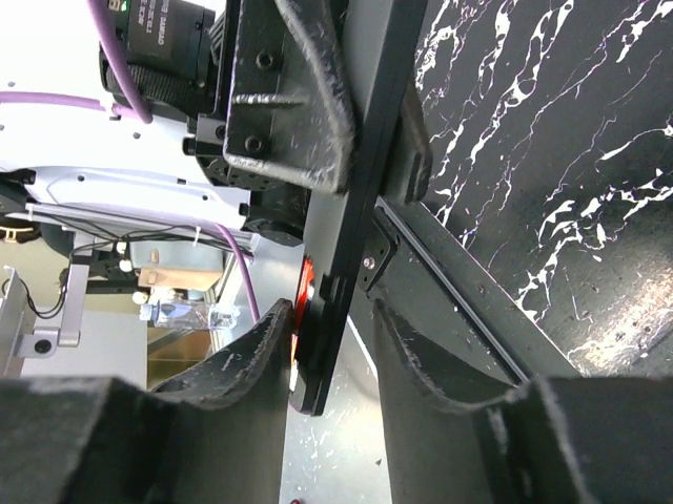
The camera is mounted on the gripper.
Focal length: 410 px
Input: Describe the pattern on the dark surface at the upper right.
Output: It is black with irregular white veins, like marble.
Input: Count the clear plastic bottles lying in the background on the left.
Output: There is one clear plastic bottle.
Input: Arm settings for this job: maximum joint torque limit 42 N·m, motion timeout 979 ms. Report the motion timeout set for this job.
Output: 979 ms
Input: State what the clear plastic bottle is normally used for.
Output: Holding water or another drink.
